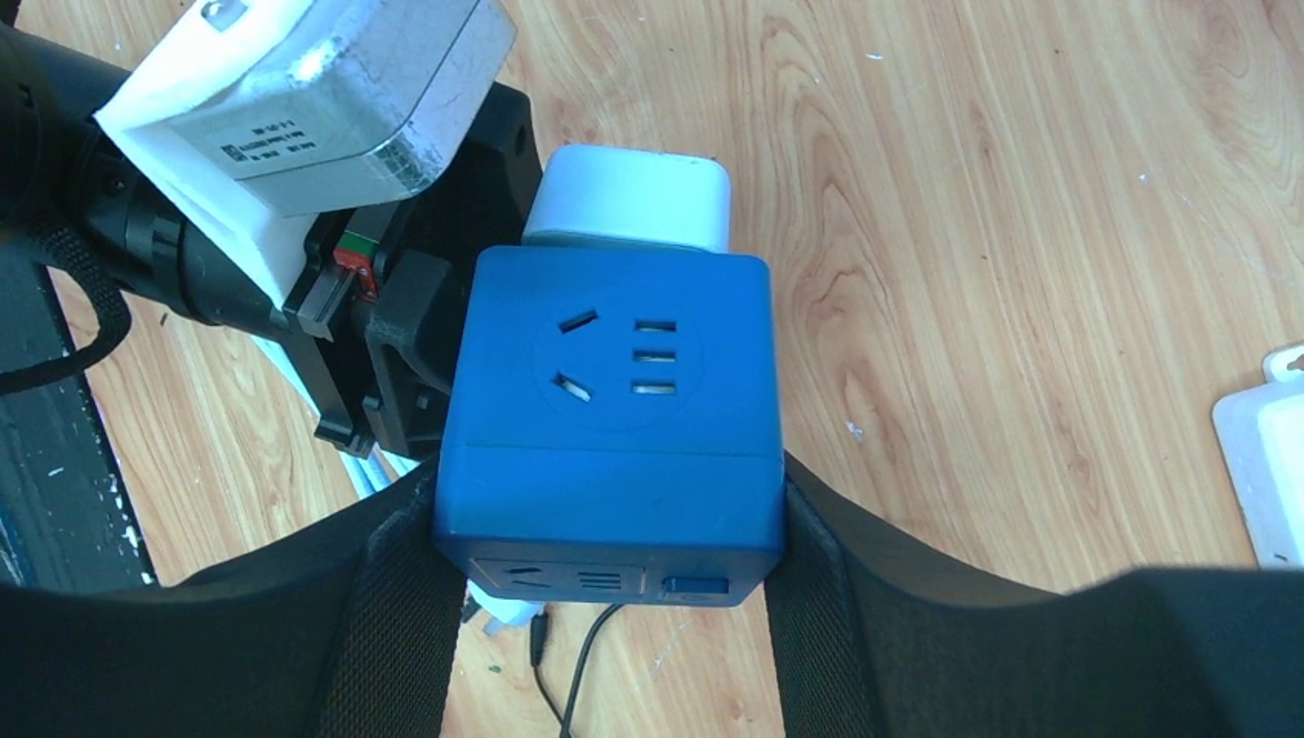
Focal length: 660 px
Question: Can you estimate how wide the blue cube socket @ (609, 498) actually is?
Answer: ~2.2 in

